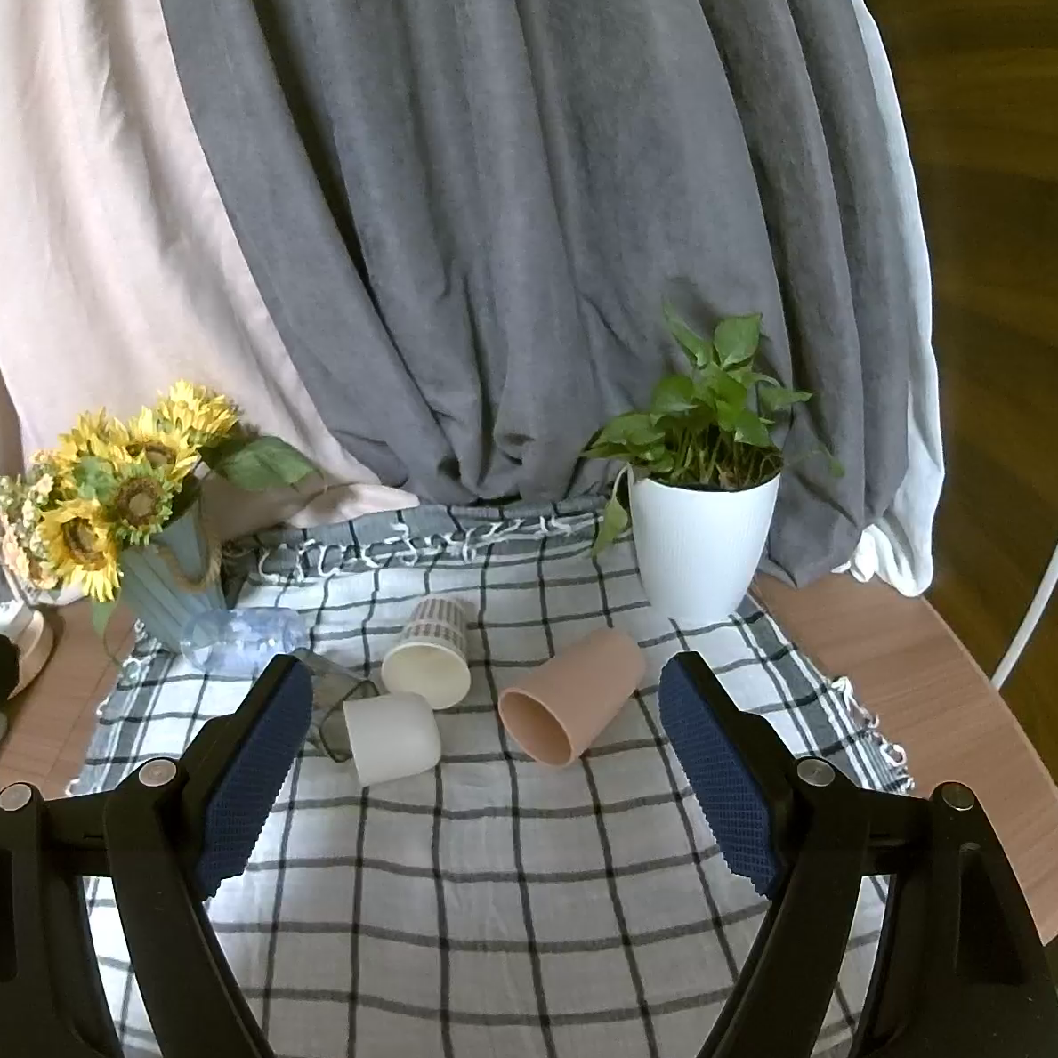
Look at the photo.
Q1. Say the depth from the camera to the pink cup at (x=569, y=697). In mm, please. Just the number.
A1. 365

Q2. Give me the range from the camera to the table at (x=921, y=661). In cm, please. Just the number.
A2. 39.0

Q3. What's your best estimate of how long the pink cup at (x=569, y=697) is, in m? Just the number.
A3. 0.120

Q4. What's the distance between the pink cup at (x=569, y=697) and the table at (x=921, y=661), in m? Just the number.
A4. 0.362

